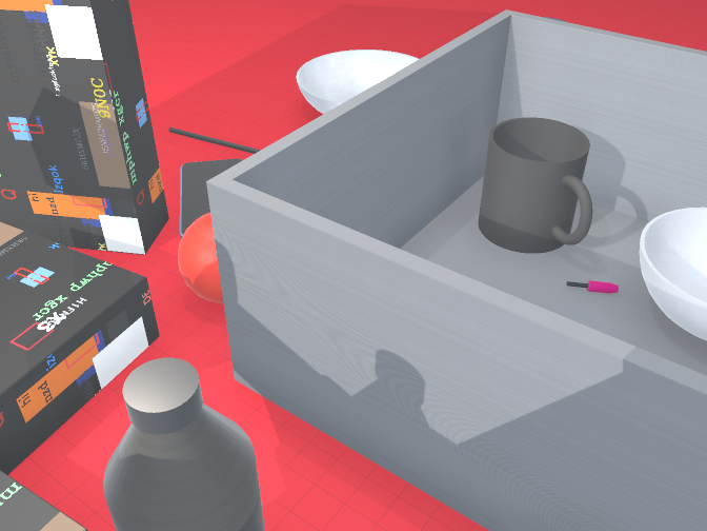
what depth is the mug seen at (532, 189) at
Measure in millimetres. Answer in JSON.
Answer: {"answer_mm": 612}
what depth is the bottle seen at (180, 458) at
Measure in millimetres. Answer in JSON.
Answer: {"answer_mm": 289}
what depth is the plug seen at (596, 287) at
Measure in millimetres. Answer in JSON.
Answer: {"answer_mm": 601}
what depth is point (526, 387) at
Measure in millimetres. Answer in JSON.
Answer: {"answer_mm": 352}
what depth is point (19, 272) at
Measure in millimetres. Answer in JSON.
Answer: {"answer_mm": 533}
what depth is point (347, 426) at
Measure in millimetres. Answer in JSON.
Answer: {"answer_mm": 468}
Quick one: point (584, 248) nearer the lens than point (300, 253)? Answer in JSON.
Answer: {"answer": false}
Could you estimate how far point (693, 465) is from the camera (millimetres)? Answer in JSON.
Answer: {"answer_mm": 314}
